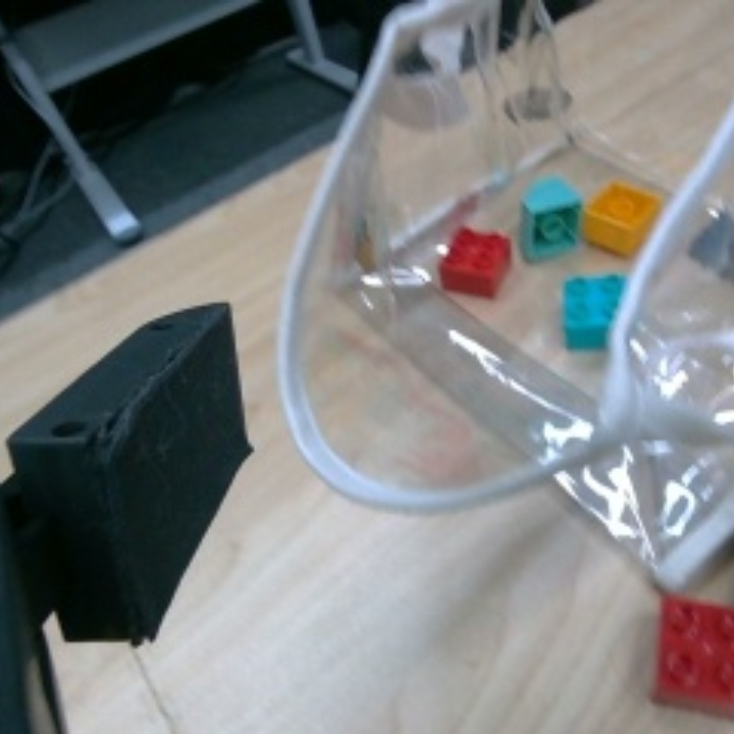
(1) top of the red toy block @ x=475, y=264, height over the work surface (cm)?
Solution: 2.2 cm
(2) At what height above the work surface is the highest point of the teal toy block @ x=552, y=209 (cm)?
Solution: 3.4 cm
